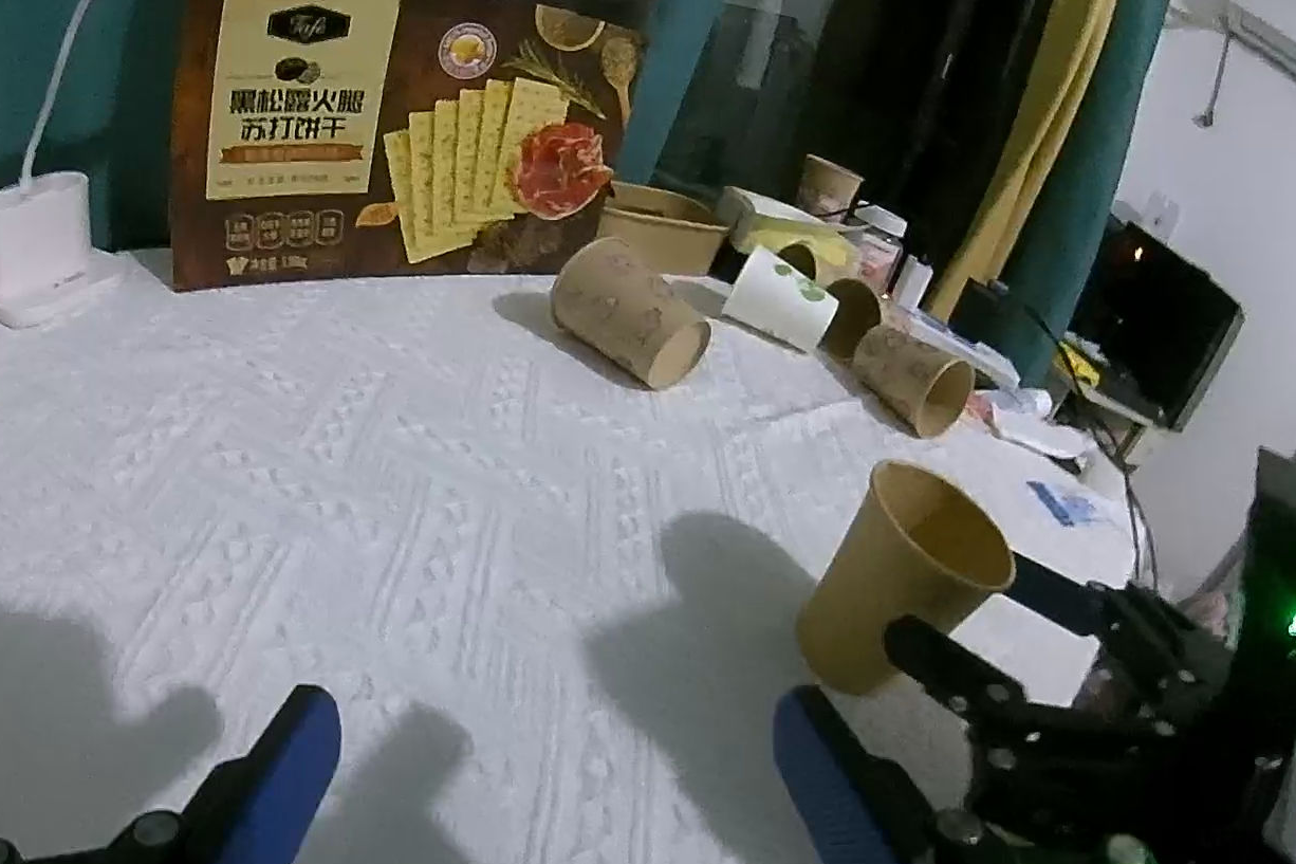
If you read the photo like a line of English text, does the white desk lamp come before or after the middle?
before
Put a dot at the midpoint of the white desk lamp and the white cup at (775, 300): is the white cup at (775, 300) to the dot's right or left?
right
